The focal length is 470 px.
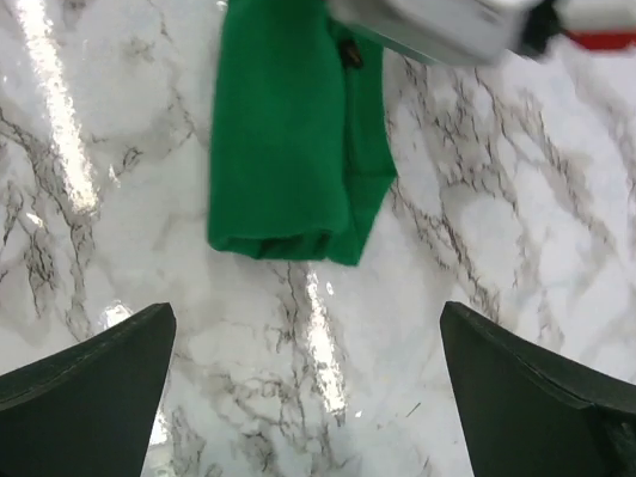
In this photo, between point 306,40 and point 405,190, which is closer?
point 306,40

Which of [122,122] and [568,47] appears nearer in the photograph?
[122,122]

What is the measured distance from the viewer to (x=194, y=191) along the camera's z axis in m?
0.28

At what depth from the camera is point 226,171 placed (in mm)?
233

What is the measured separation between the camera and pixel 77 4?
26.4 centimetres

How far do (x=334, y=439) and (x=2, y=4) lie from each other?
31.2cm

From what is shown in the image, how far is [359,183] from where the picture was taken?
0.945 feet

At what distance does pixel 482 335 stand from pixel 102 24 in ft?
0.87

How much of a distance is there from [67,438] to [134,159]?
0.679ft

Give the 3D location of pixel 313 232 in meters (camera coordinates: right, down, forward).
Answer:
(-0.002, -0.003, 0.244)

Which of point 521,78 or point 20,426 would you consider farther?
point 521,78

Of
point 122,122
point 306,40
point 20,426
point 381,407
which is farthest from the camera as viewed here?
point 381,407

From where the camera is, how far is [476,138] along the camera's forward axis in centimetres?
30.8

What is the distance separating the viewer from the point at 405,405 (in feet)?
0.98

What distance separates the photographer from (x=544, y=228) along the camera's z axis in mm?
317

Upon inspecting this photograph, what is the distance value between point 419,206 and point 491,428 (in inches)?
8.15

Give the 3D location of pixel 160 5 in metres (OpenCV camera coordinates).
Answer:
(-0.090, -0.134, 0.272)

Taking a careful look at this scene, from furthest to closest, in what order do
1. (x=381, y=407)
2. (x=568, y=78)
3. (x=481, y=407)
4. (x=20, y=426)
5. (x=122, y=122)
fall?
1. (x=568, y=78)
2. (x=381, y=407)
3. (x=122, y=122)
4. (x=481, y=407)
5. (x=20, y=426)

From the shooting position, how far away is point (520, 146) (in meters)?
0.31

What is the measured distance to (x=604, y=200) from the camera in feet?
1.07

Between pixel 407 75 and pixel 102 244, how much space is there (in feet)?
0.69

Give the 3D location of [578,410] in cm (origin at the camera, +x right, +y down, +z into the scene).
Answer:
(3.9, 2.6, 6.9)

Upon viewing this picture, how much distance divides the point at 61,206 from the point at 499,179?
26.9cm
